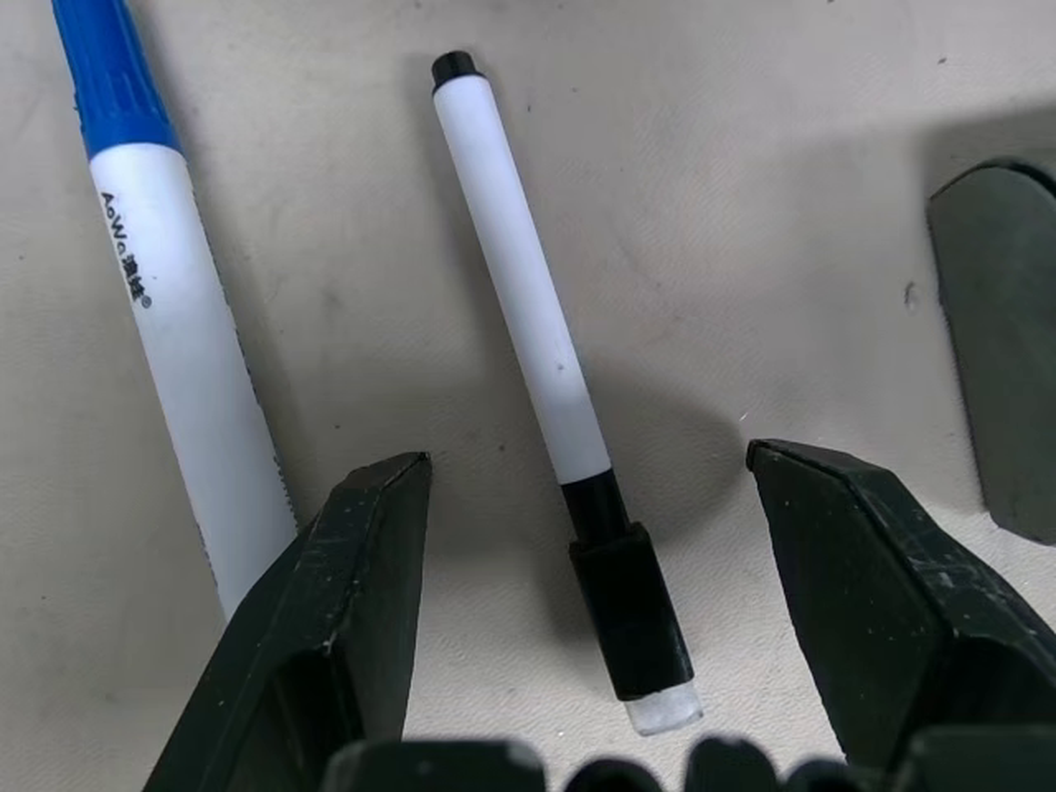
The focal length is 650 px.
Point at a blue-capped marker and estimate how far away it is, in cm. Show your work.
Pixel: (218, 429)
Endpoints: (134, 310), (220, 284)
Span in the image = √((220 - 134)² + (310 - 284)²) = 90 px
Physical span ≈ 1.3 cm
Depth = focal length · physical span / span in the image = 650 · 1.3 / 90 = 9.4 cm
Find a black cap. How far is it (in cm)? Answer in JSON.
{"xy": [456, 65], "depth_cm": 10.5}
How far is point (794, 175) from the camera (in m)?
0.114
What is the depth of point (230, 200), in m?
0.108
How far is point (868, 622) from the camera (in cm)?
7.1
